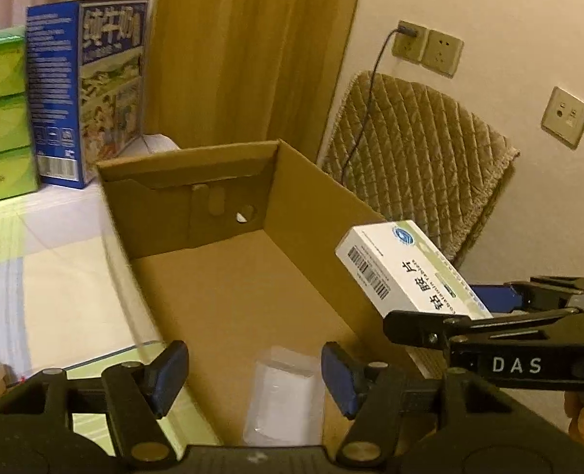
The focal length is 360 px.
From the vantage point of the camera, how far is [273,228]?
45.5cm

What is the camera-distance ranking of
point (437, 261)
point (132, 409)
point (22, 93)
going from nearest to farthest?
point (132, 409), point (437, 261), point (22, 93)

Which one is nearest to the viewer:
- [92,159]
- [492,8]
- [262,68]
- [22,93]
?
[22,93]

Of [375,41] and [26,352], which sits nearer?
[26,352]

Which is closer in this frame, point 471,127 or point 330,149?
point 471,127

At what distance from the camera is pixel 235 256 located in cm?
42.3

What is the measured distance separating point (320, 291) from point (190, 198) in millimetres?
176

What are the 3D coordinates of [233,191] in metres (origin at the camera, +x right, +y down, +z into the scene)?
(-0.065, -0.052, 0.402)

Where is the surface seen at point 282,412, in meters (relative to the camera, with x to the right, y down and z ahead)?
(-0.006, 0.144, 0.274)

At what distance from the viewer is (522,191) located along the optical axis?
1.972 feet

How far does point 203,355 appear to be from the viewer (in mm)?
306

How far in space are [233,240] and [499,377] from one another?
0.366 m

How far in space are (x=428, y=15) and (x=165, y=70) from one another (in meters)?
0.560

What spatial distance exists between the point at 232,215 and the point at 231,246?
0.123 ft

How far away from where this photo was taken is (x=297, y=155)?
0.384 m

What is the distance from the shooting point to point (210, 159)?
35.7 cm

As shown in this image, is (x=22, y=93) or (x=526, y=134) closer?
(x=22, y=93)

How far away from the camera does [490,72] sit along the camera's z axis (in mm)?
583

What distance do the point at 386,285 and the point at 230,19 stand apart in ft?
2.060

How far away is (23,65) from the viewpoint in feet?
1.053

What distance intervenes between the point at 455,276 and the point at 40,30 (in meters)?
0.522

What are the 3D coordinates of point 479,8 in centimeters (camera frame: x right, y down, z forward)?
(38.6, -46.0, 54.7)

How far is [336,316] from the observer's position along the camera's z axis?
38.3cm
